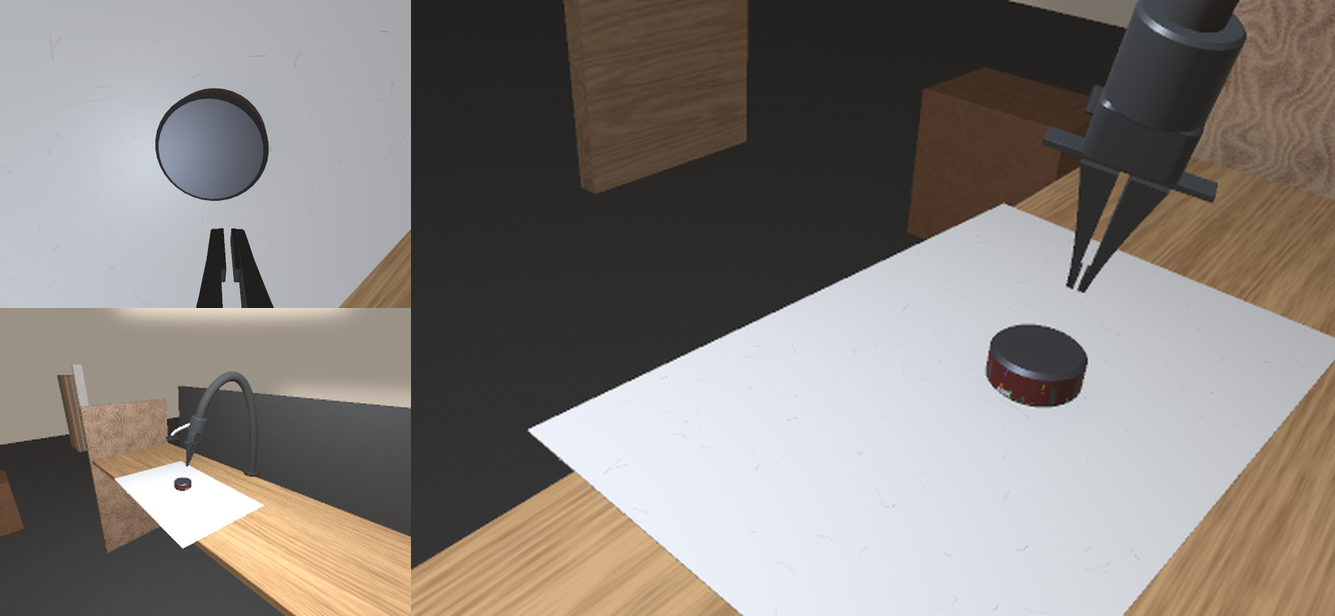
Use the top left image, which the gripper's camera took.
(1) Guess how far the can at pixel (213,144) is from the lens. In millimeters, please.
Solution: Somewhere near 193mm.
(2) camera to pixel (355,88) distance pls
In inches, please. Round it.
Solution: Maybe 8in.
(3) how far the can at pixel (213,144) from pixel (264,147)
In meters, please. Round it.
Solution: Somewhere around 0.04m.
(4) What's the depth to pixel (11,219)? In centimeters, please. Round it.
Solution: Depth: 29cm.
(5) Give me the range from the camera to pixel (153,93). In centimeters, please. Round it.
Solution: About 22cm from the camera.
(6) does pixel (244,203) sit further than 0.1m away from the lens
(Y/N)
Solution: Y.
